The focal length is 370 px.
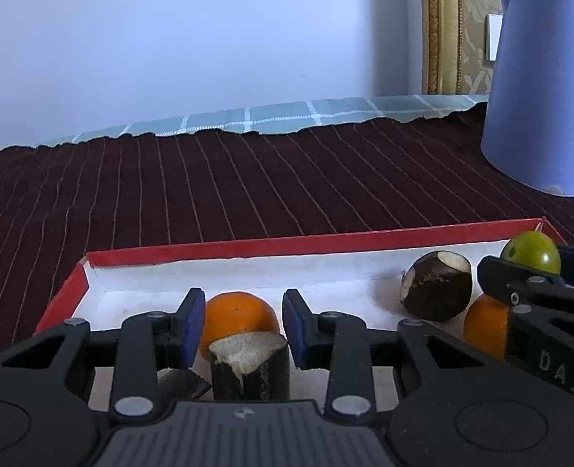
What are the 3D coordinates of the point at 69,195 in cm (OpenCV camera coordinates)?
(-22.8, -3.8, 34.1)

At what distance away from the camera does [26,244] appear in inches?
10.82

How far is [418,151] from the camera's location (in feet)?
1.22

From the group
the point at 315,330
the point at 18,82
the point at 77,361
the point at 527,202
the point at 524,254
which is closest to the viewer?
the point at 77,361

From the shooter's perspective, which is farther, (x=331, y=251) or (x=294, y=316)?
(x=331, y=251)

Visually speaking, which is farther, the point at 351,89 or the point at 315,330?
the point at 351,89

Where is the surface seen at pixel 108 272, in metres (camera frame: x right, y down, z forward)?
(-0.112, 0.026, 0.214)

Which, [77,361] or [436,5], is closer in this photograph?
[77,361]

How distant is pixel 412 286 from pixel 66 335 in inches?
6.51

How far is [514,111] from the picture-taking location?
0.30m

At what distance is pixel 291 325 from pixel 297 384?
7.3cm

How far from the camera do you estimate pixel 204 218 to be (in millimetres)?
299

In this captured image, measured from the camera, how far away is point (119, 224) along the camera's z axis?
0.30 metres

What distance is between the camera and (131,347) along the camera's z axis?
81 mm

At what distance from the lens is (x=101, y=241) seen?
0.916ft

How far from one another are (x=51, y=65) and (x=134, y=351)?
0.86 m

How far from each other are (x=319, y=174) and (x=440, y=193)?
0.12m

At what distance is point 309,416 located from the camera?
6.1 centimetres

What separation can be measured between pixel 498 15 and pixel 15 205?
814 mm

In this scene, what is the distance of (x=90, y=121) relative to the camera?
0.75m

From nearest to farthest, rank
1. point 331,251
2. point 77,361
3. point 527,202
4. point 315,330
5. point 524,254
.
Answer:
point 77,361 < point 315,330 < point 524,254 < point 331,251 < point 527,202

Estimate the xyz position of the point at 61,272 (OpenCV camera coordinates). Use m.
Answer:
(-0.174, 0.033, 0.249)

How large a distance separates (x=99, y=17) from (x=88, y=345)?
78.2 centimetres
